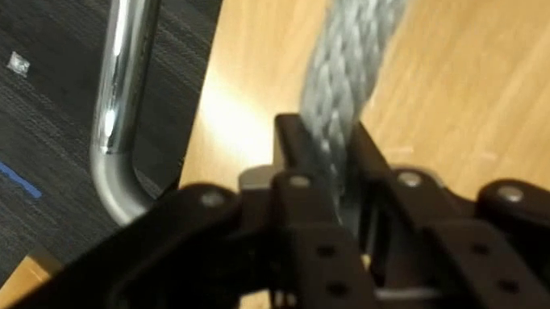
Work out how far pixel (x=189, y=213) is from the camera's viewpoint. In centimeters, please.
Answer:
11.2 centimeters
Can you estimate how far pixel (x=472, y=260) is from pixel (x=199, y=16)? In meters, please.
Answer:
1.213 meters
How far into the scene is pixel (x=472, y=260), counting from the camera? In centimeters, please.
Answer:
9.8 centimeters
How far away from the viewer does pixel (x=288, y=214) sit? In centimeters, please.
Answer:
11.4 centimeters
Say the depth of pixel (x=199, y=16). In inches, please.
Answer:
49.3 inches
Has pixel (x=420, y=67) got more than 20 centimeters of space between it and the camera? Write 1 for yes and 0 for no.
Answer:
1
